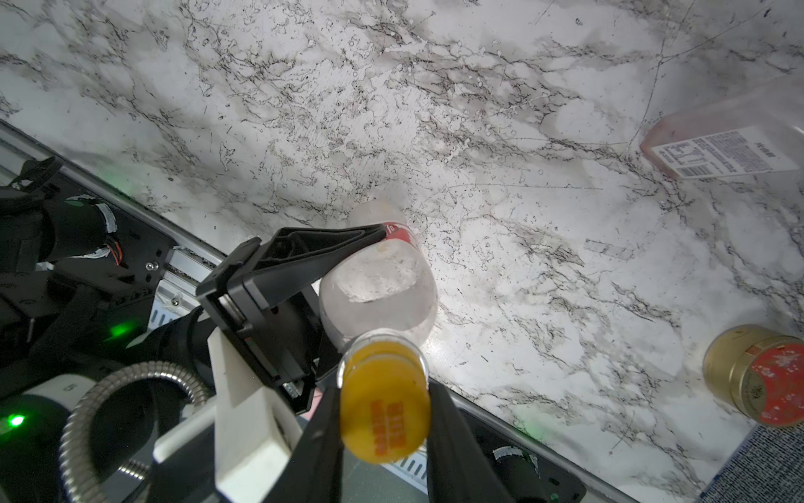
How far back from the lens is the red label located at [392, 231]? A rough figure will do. 17 cm from the camera.
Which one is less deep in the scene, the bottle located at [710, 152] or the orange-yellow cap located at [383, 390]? The orange-yellow cap is closer to the camera.
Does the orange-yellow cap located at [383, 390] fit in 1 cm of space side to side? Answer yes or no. no
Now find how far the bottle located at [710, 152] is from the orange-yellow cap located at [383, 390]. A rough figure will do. 37 cm
